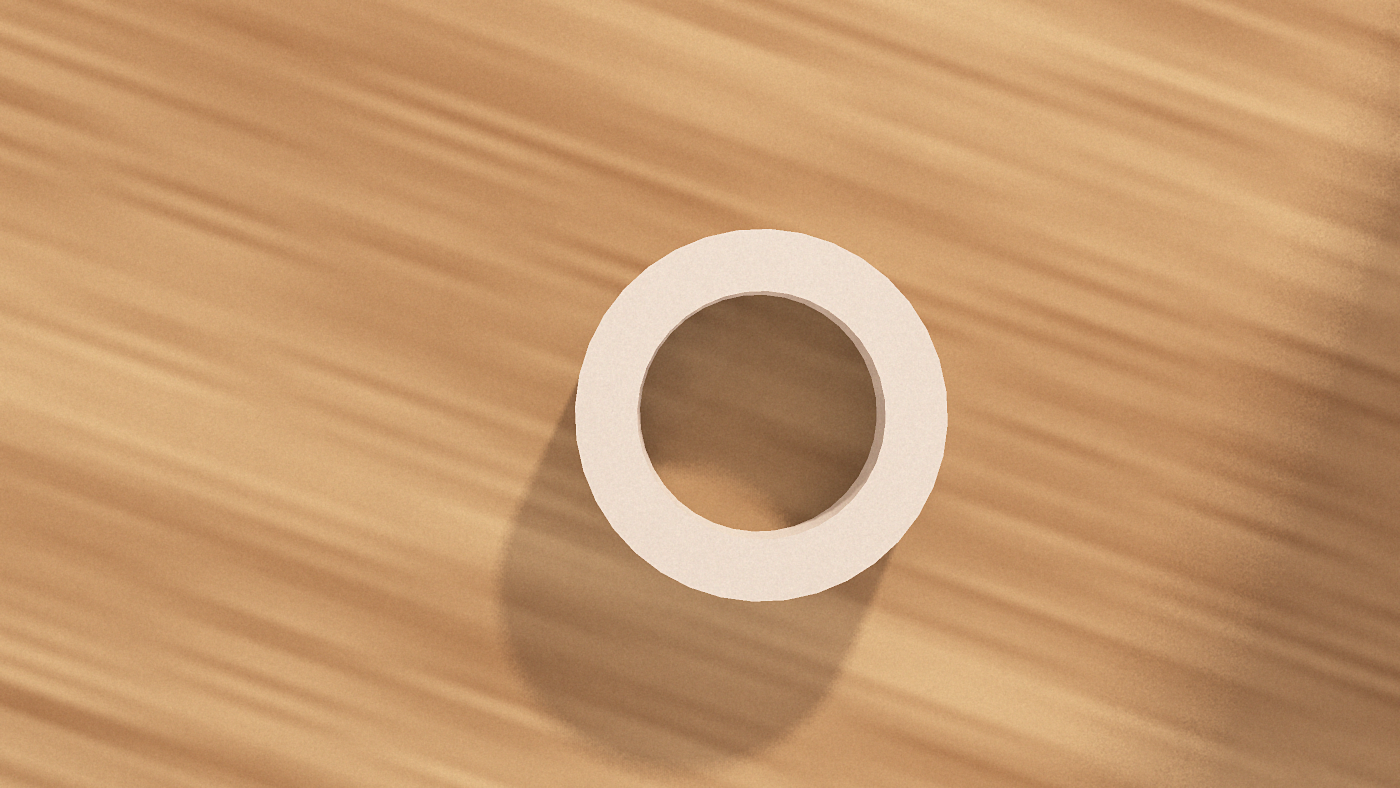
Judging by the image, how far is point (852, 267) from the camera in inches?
14.83

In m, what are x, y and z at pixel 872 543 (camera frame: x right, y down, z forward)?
(0.022, 0.019, 0.377)

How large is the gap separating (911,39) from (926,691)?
0.088 m

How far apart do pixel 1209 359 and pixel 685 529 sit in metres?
0.076

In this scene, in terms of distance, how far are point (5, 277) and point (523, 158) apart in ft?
0.235

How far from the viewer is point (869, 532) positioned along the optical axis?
377mm

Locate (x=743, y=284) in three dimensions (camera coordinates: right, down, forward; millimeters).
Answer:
(6, -14, 377)

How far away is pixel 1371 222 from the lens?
396 millimetres

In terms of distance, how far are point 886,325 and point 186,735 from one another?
11.0 centimetres

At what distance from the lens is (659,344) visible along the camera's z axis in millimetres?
377

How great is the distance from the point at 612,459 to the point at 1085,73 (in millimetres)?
84

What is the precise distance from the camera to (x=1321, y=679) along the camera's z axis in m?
0.396

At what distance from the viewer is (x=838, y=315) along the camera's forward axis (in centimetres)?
37.7

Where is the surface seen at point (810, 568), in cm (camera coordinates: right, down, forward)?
(1.4, 2.2, 37.7)

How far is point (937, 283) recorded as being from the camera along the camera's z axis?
396mm

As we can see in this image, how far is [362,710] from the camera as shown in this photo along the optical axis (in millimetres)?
396

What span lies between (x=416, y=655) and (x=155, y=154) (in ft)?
0.250

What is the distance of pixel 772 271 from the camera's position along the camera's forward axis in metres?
0.377
